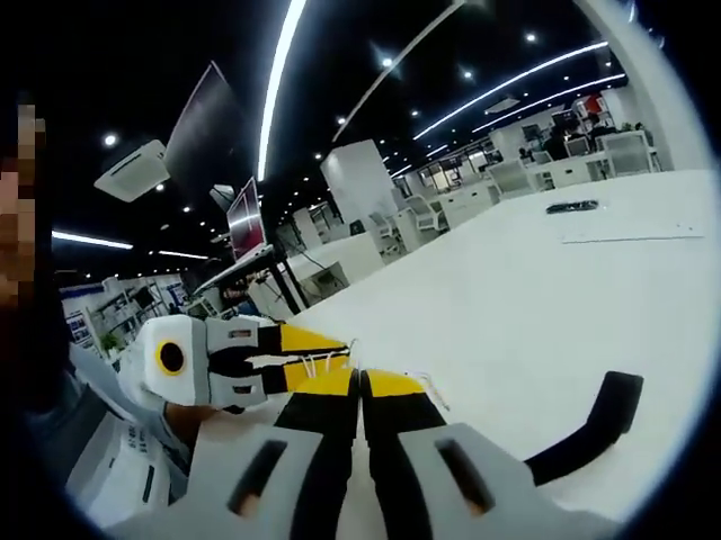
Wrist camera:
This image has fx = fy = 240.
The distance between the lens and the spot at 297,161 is 461 centimetres.
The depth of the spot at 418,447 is 5 centimetres.
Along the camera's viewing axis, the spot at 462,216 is 265 centimetres out.
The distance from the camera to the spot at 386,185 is 476 centimetres.
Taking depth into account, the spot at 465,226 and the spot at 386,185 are 435 centimetres apart.
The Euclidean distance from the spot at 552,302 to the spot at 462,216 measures 276 centimetres.
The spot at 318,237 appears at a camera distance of 528 centimetres.
